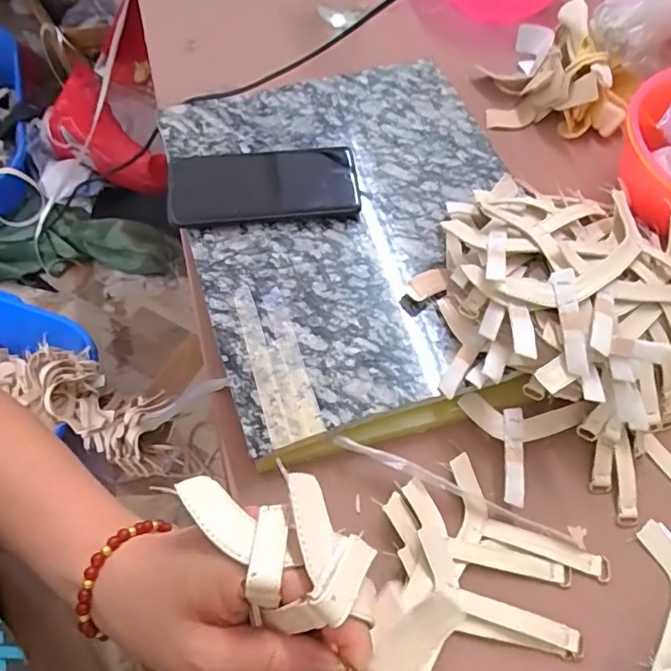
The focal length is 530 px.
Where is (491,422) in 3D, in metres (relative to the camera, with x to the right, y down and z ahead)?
(0.116, 0.065, 0.398)

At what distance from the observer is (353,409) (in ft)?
1.254

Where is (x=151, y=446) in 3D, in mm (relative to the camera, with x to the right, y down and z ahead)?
(-294, 176, 848)

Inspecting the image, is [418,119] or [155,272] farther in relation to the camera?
[155,272]

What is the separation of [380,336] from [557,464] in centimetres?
16.6

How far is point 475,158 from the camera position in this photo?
50.0cm

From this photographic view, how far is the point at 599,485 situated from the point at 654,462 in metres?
0.050

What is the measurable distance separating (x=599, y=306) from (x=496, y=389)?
0.095 metres

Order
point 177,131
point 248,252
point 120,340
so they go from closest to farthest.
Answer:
point 248,252, point 177,131, point 120,340

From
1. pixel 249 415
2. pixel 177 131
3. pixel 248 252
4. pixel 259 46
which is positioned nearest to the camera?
pixel 249 415

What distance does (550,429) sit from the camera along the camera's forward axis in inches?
15.64

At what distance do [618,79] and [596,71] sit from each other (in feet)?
0.215

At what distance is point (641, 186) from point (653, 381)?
201 millimetres

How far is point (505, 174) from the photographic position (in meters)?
0.483

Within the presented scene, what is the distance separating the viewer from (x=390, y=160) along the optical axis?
1.626 ft

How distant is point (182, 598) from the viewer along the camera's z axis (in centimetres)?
21.8

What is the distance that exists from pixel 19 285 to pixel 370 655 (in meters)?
1.258

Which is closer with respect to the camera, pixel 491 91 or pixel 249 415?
pixel 249 415

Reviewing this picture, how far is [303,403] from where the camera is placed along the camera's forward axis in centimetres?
38.3

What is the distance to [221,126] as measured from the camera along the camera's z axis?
49.9 centimetres

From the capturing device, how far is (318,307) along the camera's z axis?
419 millimetres

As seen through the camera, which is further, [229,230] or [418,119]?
[418,119]

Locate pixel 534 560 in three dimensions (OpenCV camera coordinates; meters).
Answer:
(0.140, 0.158, 0.375)
